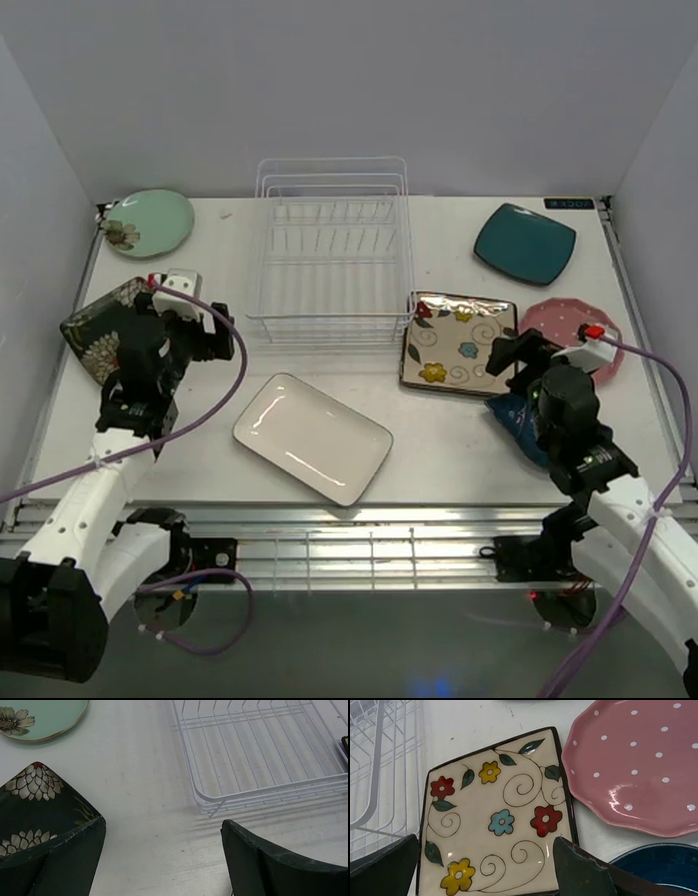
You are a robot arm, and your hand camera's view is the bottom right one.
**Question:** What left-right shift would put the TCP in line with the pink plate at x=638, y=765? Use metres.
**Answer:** Should be 0.156 metres to the right.

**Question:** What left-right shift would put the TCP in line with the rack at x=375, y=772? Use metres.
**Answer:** Should be 0.142 metres to the left.

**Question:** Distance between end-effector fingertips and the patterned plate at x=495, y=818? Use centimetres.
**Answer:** About 17.7 centimetres straight-line.

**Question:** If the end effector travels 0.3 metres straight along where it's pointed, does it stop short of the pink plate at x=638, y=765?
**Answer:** Nope

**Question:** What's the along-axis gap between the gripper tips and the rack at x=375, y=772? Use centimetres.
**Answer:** Estimated 15.4 centimetres.

